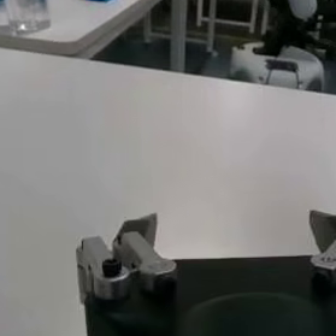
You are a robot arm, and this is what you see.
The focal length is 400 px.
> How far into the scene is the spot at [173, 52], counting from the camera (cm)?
183.7 cm
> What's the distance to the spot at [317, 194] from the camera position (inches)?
14.2 in
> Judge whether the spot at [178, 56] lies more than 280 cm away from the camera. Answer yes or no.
No
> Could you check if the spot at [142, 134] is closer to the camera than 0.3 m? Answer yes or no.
No
